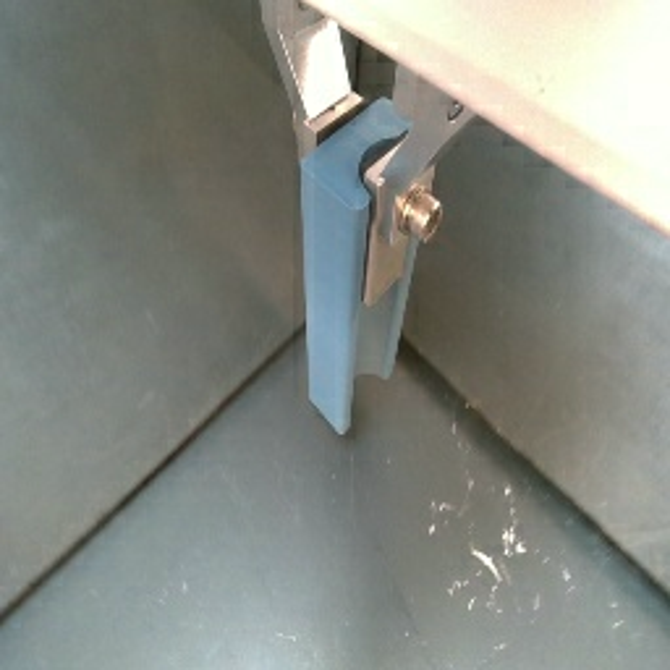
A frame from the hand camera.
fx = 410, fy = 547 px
The real-world distance between point (456,404) and point (404,569) is approximately 0.072 m.
From the camera's viewpoint, the farther of point (404,569) and point (456,404) is point (456,404).
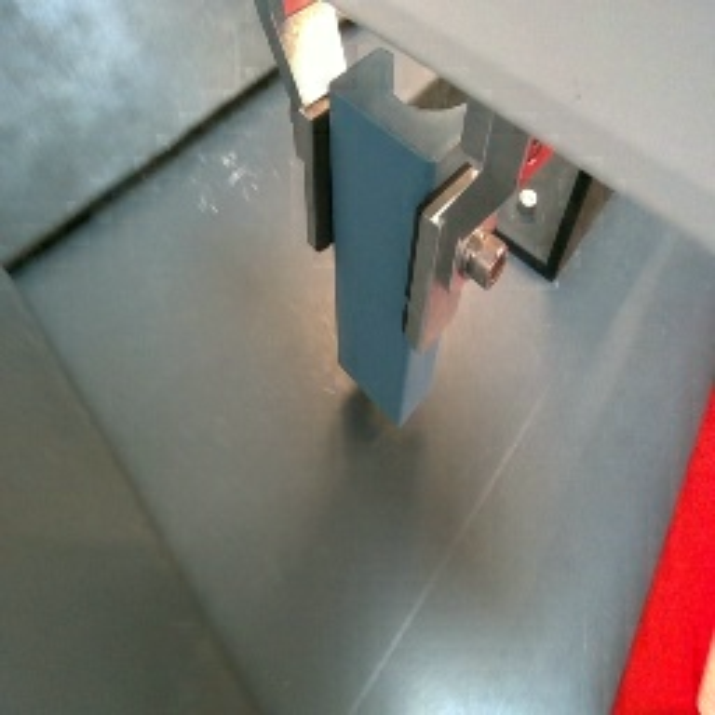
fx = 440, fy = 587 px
The real-world distance between point (157,627) and point (101,361) is approximately 0.116 m.
From the camera's viewpoint, the farther of point (378,115) and point (101,361) is point (101,361).
